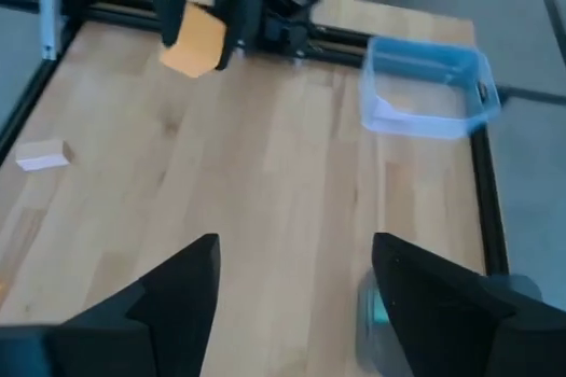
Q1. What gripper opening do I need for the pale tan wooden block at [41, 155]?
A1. It measures about 0.037 m.

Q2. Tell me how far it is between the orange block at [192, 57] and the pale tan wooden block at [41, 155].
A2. Close to 0.389 m.

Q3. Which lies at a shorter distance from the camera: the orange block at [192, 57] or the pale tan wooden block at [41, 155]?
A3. Closer: the orange block

